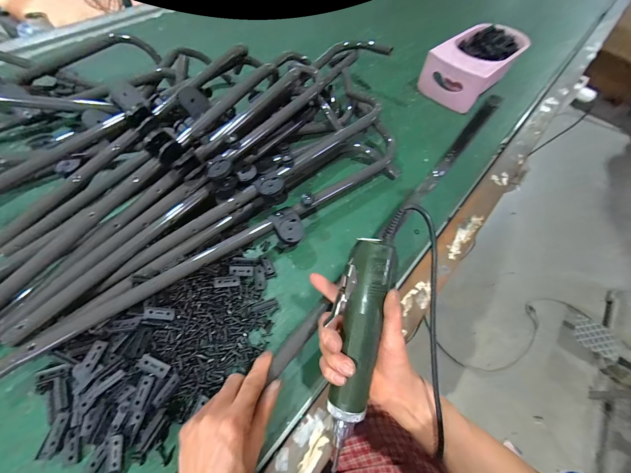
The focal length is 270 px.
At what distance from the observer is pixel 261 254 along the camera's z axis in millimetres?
435

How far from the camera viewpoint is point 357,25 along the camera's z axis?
0.921m

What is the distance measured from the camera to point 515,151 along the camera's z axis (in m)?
0.577

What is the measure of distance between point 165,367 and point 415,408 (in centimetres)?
29.1

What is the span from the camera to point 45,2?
141.8cm

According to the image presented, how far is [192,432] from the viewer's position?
0.823 feet

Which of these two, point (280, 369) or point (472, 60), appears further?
point (472, 60)

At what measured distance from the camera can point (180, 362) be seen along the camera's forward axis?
32.9 centimetres

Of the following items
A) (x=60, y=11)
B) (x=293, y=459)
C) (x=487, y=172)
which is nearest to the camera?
(x=293, y=459)

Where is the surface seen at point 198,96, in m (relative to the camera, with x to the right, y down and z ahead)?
(-0.202, -0.243, 0.466)

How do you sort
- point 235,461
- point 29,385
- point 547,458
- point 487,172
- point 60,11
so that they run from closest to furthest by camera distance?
point 235,461, point 29,385, point 487,172, point 547,458, point 60,11

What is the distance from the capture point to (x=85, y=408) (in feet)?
0.997

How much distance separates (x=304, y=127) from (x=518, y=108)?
22.49 inches

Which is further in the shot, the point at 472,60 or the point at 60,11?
the point at 60,11

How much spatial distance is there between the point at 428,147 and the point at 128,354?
626 mm

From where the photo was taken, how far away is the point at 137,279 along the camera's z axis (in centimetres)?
35.1

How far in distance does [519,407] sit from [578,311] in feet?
2.271

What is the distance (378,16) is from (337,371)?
1.089 meters

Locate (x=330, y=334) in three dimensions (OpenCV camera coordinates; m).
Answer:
(0.015, 0.097, 0.268)

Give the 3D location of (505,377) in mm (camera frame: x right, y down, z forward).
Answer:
(770, 574, 1093)

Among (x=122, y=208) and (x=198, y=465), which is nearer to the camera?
(x=198, y=465)

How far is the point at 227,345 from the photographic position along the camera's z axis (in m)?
0.349

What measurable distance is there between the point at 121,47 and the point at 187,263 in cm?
56.0
